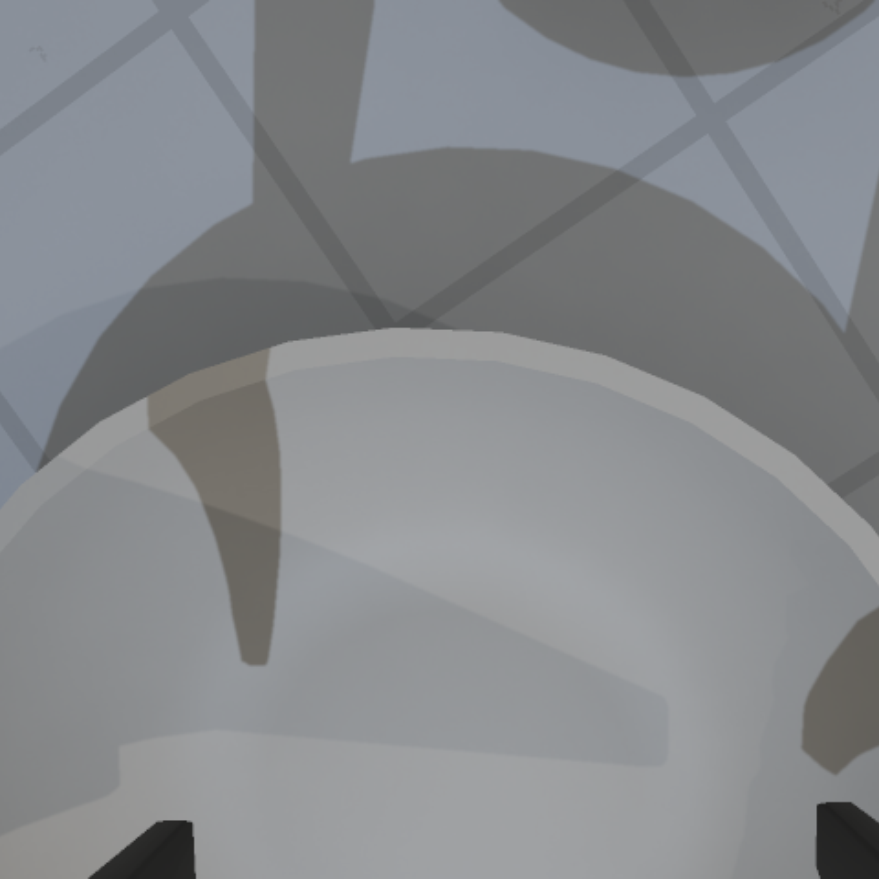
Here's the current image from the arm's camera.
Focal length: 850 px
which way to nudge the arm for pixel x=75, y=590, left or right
To grasp pixel x=75, y=590, the jaws have to slide left.

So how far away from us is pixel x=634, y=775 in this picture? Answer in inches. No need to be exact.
Pixel x=634, y=775 lies at roughly 5 in from the camera.

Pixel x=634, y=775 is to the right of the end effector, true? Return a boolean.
True

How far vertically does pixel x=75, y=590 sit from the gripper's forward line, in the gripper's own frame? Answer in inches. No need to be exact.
The TCP, moving up or down in the tool frame to center on pixel x=75, y=590, needs to go 1 in up.

